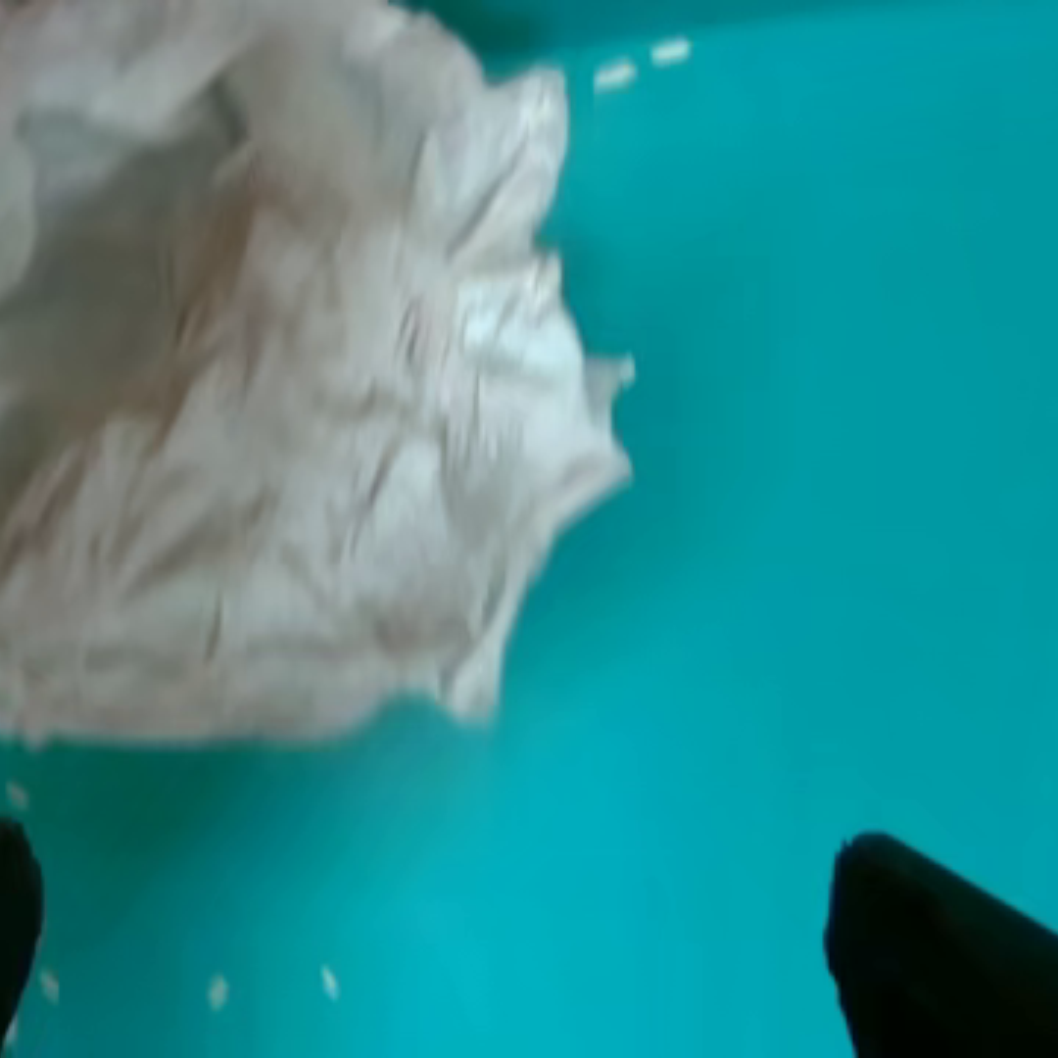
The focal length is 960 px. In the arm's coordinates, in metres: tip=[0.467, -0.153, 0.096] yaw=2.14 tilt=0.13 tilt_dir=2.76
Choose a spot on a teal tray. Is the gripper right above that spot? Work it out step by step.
Teal tray: at (959, 230)
Going straight down, the gripper lands at: (387, 587)
Error right in the picture ~ 0.105 m
Error up in the picture ~ 0.055 m
Picture right, in the arm's axes = (cos(yaw), sin(yaw)) = (cos(2.14), sin(2.14)) = (-0.539, 0.842)
Picture up, in the arm's axes = (-sin(yaw), cos(yaw)) = (-0.842, -0.539)
Move = error right * picture right + error up * picture up = 0.105 * (-0.539, 0.842) + 0.055 * (-0.842, -0.539) = (-0.103, 0.059) m
Goal = tip + move = (0.467, -0.153) + (-0.103, 0.059) = (0.364, -0.094) m
Distance to move = sqrt((-0.103)**2 + 0.059**2) = 0.119 m
Lined up (within 0.02 m)? 0.119 >= 0.02, so no
